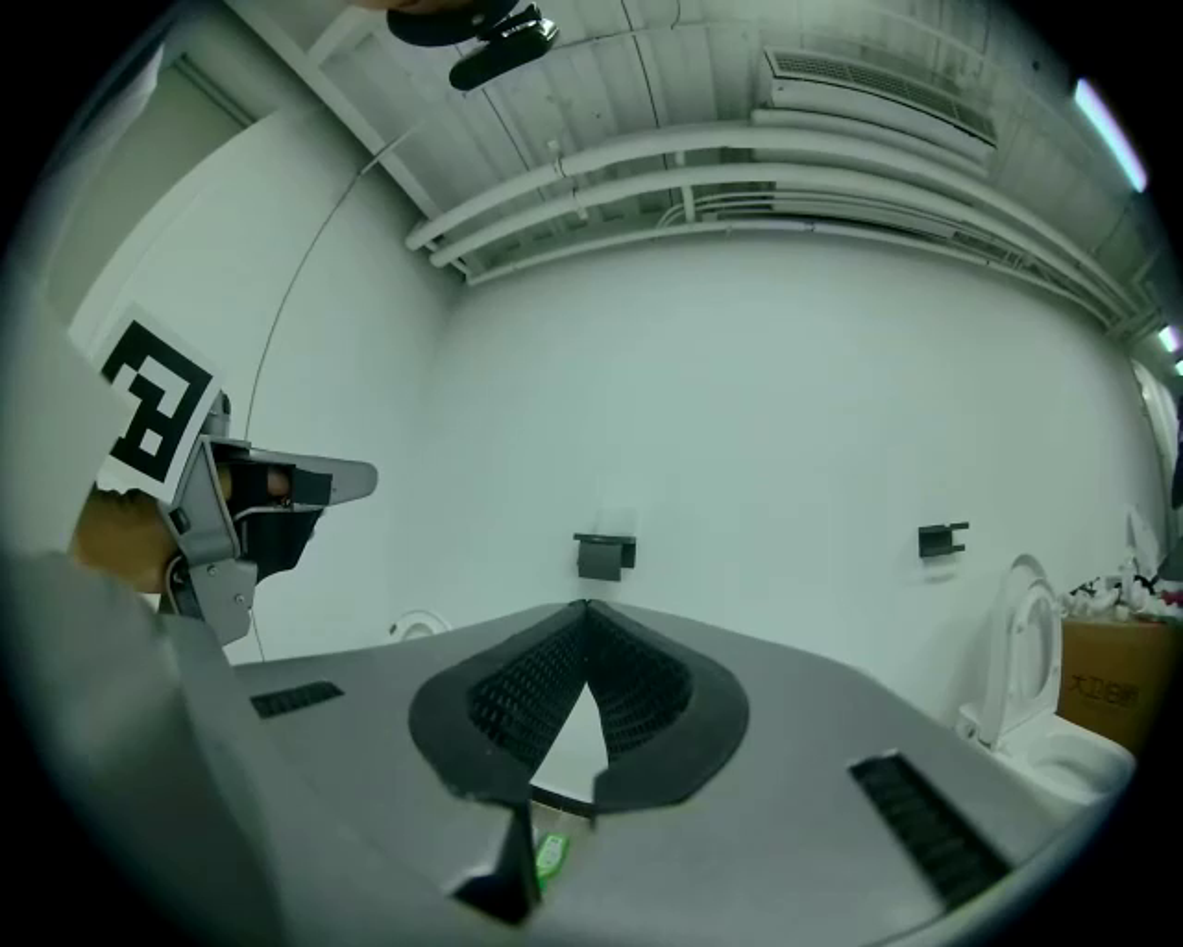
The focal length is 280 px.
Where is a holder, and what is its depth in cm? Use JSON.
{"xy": [603, 552], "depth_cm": 78.6}
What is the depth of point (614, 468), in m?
0.931
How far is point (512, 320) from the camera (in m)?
1.283
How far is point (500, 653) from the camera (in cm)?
7.0
